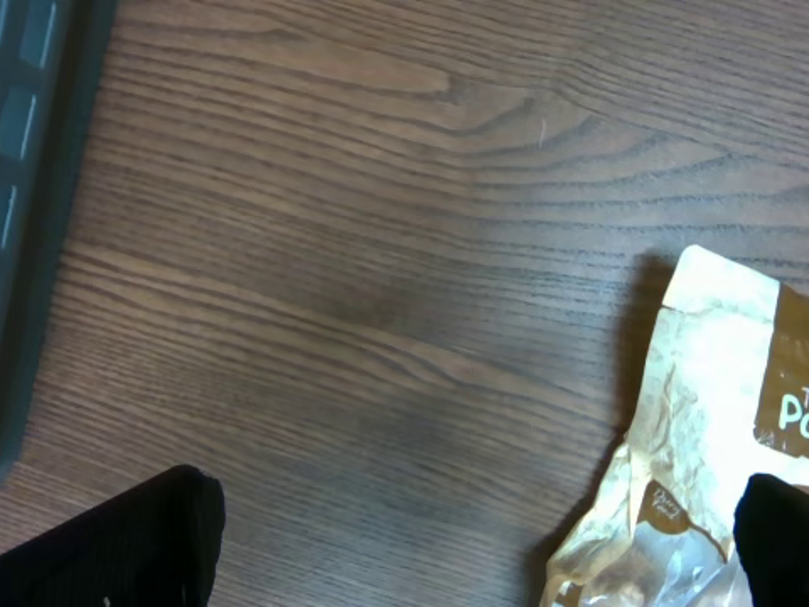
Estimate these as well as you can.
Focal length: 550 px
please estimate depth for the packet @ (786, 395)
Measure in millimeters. 205
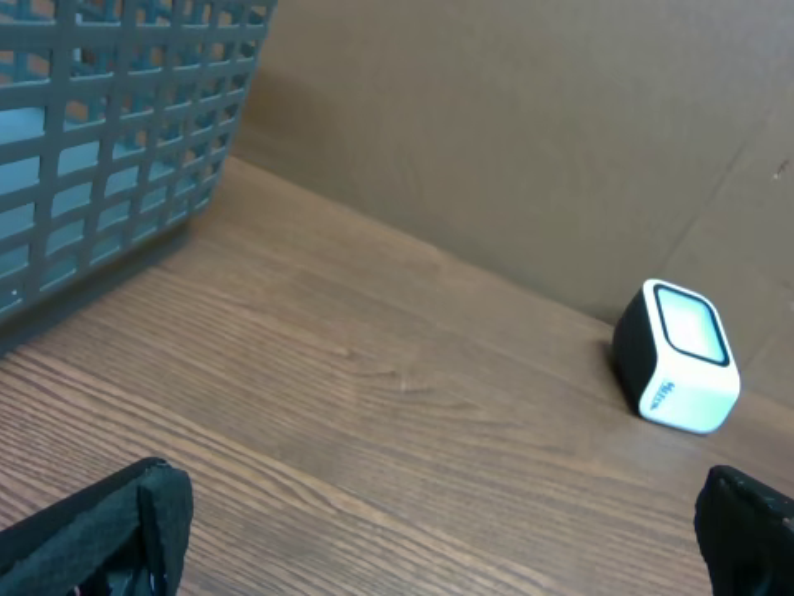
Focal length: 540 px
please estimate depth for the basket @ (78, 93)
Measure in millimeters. 230
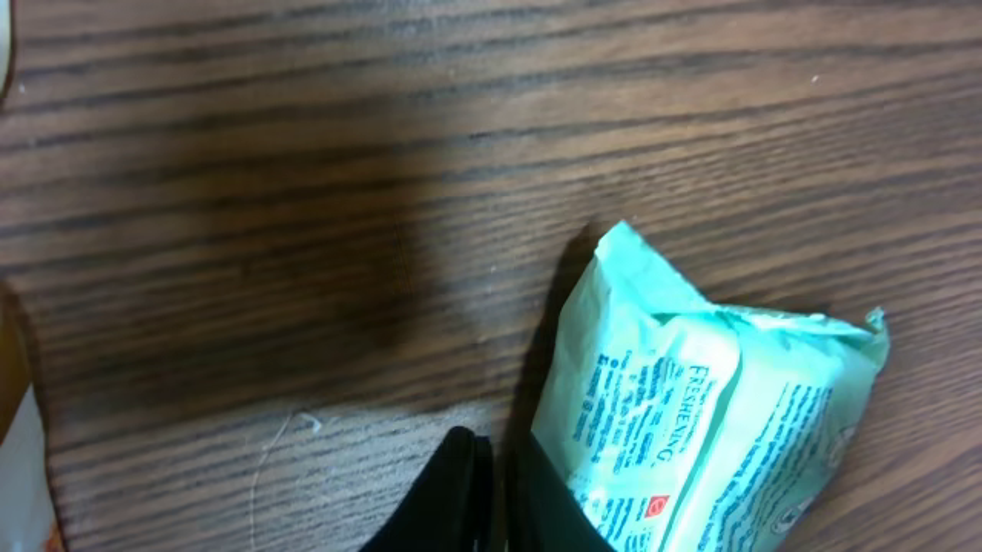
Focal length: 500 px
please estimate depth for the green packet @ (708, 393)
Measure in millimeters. 91
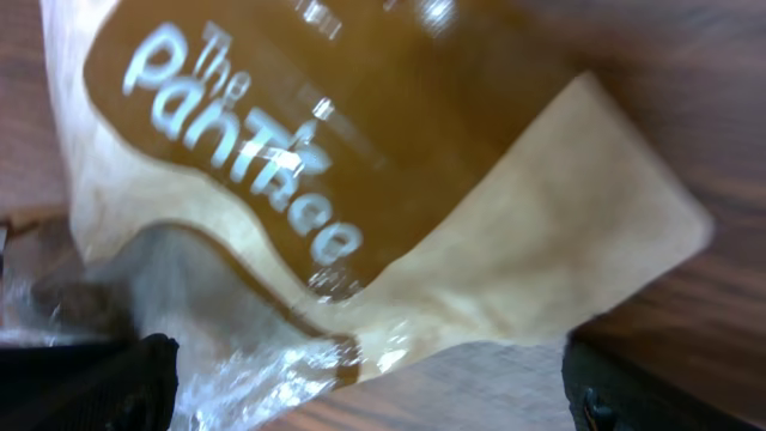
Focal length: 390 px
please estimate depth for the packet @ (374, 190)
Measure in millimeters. 98
